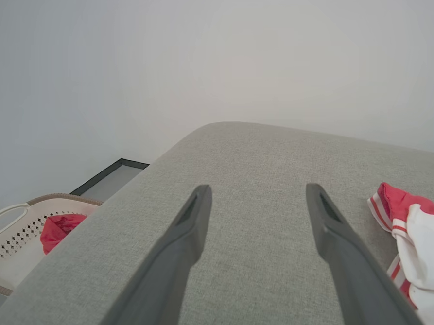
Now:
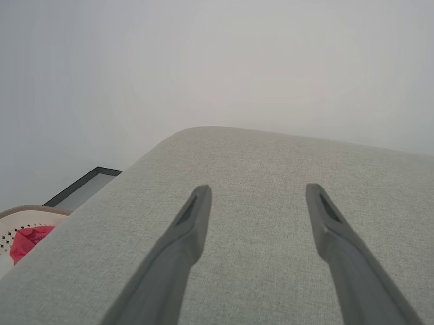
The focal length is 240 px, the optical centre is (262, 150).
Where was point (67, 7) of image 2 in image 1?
[96, 2]
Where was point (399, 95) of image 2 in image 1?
[427, 94]
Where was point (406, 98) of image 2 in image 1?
out of view
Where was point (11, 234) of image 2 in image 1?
[41, 220]
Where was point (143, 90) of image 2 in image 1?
[167, 85]
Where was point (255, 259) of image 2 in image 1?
[285, 254]
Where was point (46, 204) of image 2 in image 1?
[73, 192]
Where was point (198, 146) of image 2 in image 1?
[223, 141]
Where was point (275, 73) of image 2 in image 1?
[299, 69]
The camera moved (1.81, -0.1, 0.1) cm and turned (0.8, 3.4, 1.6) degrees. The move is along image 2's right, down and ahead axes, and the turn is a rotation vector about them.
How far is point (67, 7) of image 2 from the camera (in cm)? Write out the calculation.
Match in image 1: (96, 2)
Lens distortion: too large to triangulate
Depth by eye ~ 64.7 cm
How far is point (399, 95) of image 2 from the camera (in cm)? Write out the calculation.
Match in image 1: (427, 94)
Lens distortion: small
Corrected for the turn = (427, 94) rotated by (-0.8, -3.4, -1.6) degrees = (405, 95)
Disparity in x = 405 - 399 = 6 px, too small to triangulate
Depth by eye ~ 60.6 cm
